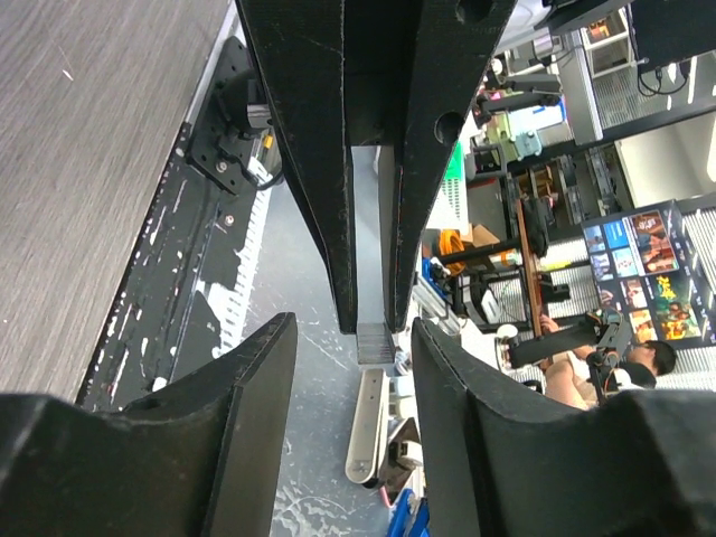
Input: The point at (158, 298): less than 15 cm from camera?
Output: No
Input: Give me the direct distance from the point at (468, 266) to the point at (349, 258).
Output: 386.2 cm
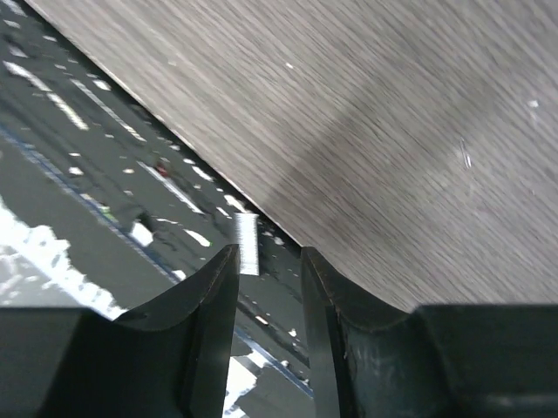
Input: The point at (327, 30): less than 19 cm from camera?
Output: Yes
Input: Give me the direct distance from the point at (211, 28) to the point at (64, 150).
Output: 10.3 cm
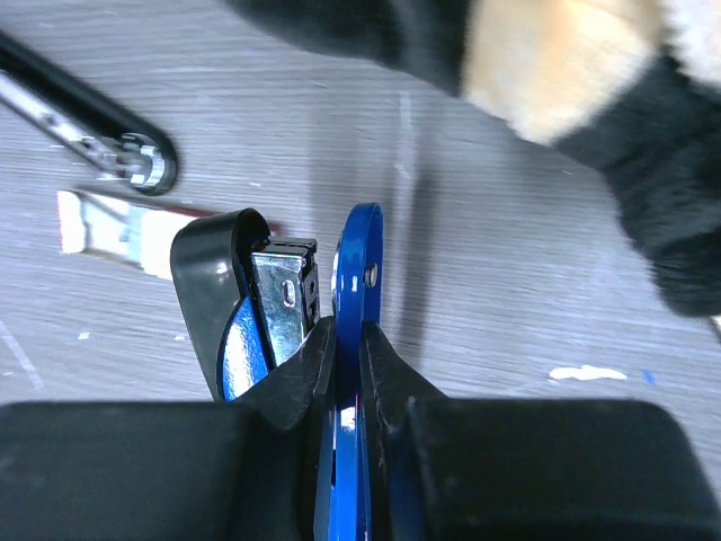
Input: The point at (349, 138): less than 50 cm from camera?
Output: Yes
Input: Give me the direct distance from the point at (133, 339) to the point at (132, 29).
Output: 18.2 cm
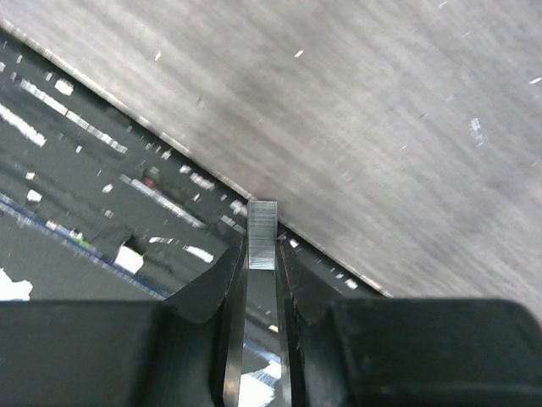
Input: The point at (36, 76): less than 6.4 cm from camera?
Output: No
Input: Give me the direct distance from the point at (36, 76) to the point at (225, 310).
Output: 12.0 cm
